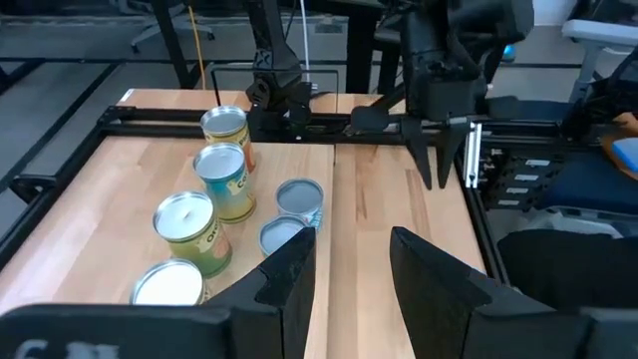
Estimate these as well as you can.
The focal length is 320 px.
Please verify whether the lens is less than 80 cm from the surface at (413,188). Yep.
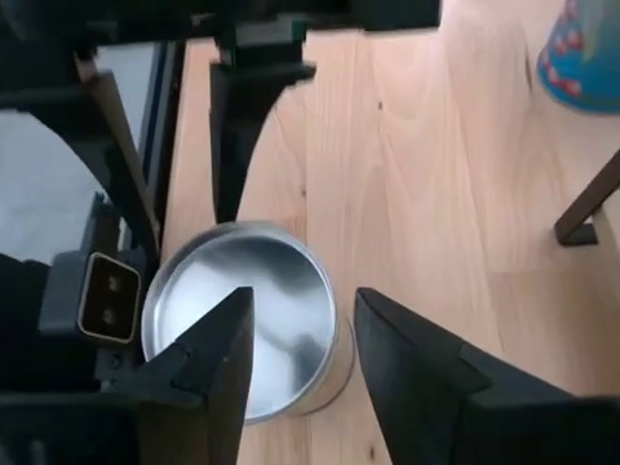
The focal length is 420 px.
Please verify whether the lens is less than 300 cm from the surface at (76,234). Yep.
